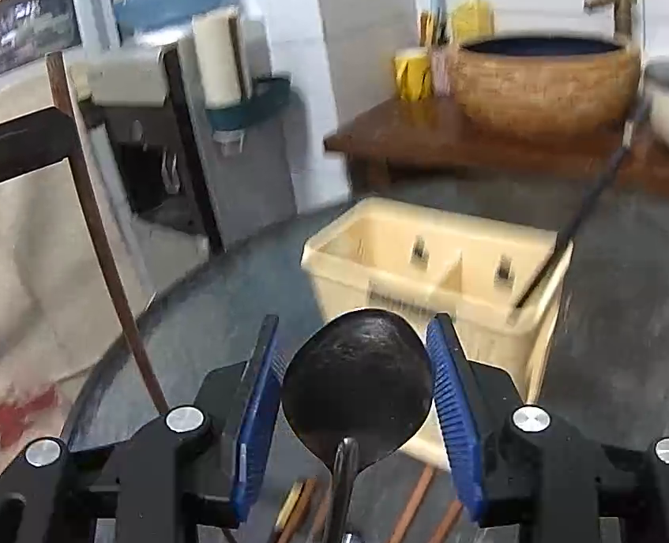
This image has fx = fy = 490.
Q: What is the distance between the camera and point (70,422)?
A: approx. 40.0 cm
Q: Taking 90 cm as the threshold, is point (548,171) beyond it from the camera? Write 1 for yes and 0 for no.
A: 0
Q: the camera and point (301,122) more than 50 cm apart? Write 1 for yes and 0 for no.
A: 1
Q: i need the depth for point (653,185)
A: approx. 59.6 cm
Q: Along the viewing direction, how far away is point (531,437)?
A: approx. 7.5 cm
Q: What depth does the camera see point (104,48) at?
A: approx. 101.0 cm
Q: distance from camera to point (136,287)?
A: approx. 124.1 cm
